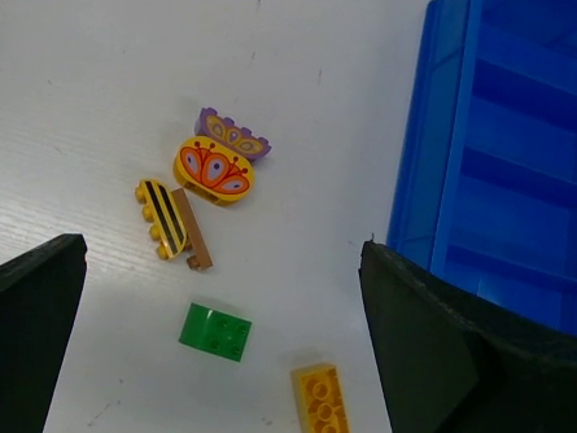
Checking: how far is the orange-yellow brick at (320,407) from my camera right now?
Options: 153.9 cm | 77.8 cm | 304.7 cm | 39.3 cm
39.3 cm
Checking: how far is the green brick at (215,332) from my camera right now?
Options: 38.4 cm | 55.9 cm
38.4 cm
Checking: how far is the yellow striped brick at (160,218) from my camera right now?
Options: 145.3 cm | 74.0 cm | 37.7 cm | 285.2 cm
37.7 cm
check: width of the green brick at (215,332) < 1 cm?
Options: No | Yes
No
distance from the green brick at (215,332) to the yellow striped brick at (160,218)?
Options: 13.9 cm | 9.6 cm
9.6 cm
